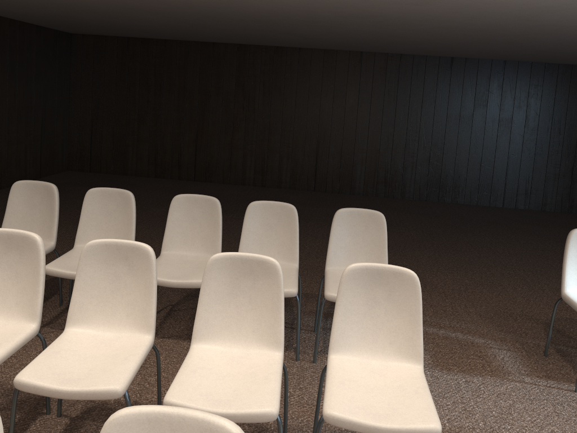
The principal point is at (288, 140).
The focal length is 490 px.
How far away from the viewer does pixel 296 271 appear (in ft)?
11.0

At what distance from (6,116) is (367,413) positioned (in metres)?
6.99

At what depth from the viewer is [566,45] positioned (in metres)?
5.85

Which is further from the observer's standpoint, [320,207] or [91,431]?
[320,207]

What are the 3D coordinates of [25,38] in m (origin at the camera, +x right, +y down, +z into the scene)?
(-3.97, -1.54, 7.45)

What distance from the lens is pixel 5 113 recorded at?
7139 millimetres

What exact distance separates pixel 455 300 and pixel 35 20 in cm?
661

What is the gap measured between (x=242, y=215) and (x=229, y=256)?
432cm

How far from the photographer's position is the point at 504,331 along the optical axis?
372cm

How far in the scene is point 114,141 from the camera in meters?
8.85

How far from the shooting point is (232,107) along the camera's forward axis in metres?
8.62

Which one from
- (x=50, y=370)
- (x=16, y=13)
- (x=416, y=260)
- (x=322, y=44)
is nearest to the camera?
(x=50, y=370)

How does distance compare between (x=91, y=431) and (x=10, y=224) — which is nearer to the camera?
(x=91, y=431)

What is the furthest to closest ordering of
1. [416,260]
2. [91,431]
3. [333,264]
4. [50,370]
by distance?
1. [416,260]
2. [333,264]
3. [91,431]
4. [50,370]

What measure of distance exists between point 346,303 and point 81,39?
26.1 ft

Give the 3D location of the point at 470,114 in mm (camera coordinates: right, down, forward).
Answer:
(3050, -437, 8290)

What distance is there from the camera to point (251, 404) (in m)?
1.90

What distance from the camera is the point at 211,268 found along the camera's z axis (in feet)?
7.62

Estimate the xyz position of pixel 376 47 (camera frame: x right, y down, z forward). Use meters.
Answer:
(1.35, -1.42, 7.58)

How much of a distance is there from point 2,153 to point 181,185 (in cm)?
268

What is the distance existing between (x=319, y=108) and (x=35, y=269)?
21.1 ft

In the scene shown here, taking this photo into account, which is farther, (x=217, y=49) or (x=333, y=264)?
(x=217, y=49)

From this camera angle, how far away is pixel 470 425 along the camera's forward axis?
260 centimetres
